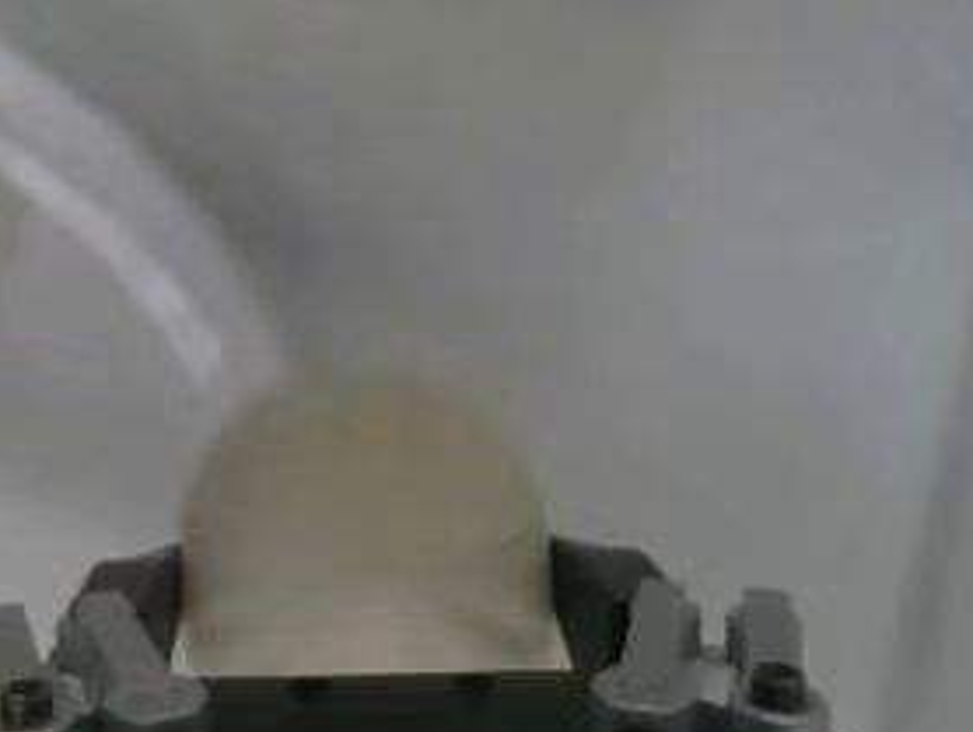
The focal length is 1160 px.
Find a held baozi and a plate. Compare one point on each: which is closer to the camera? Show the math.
Held baozi: pixel (365, 523), depth ≈ 23.3 cm
Plate: pixel (131, 271), depth ≈ 31.0 cm
Compare the depths: 23.3 < 31.0
Closer to the camera: held baozi
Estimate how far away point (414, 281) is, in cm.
34.9
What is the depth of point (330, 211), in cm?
34.2
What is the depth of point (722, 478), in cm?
37.5
